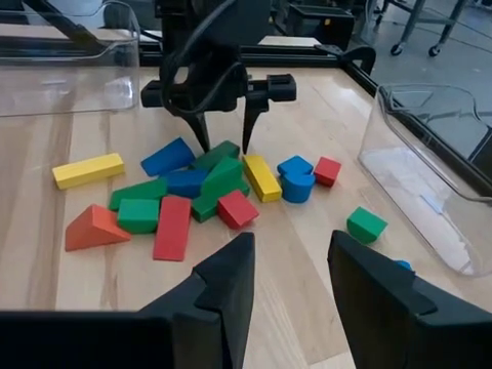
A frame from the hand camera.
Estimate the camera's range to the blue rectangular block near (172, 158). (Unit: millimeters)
about 416 millimeters
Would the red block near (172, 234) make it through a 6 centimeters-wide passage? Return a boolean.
true
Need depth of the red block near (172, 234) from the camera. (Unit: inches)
about 13.0 inches
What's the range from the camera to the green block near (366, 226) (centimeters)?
about 37.0 centimeters
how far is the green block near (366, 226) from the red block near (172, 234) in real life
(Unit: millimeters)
about 208 millimeters
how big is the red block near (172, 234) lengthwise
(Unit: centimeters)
about 6.5 centimeters
